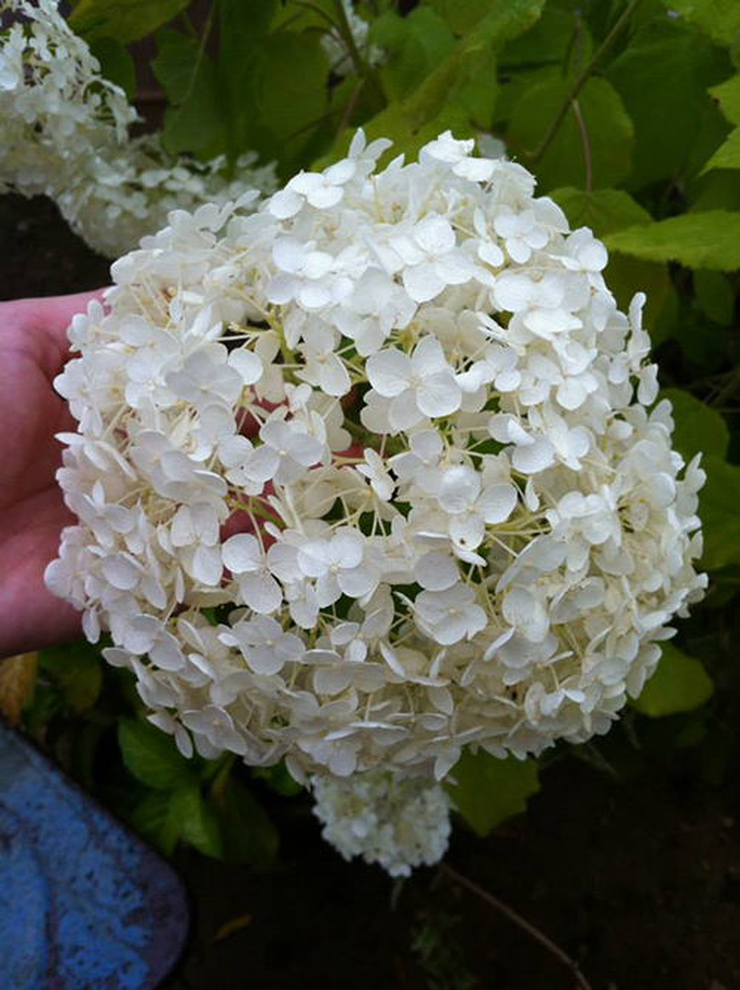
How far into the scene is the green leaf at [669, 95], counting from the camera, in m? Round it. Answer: 0.64 metres
